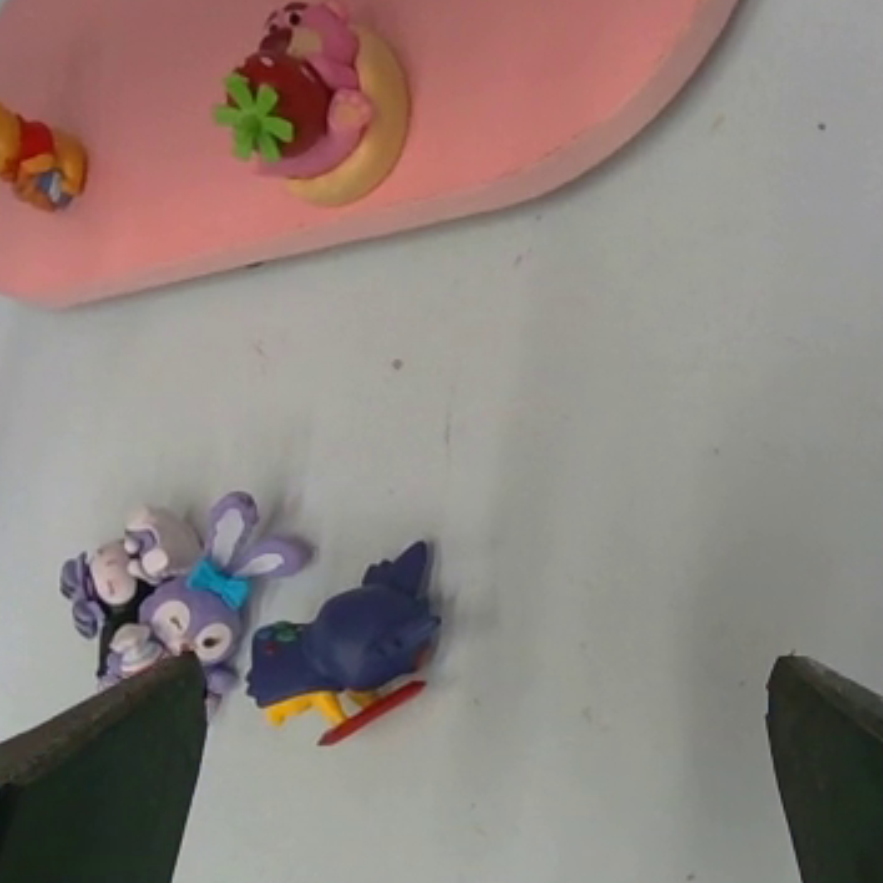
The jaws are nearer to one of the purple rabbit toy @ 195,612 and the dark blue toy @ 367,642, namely the dark blue toy.
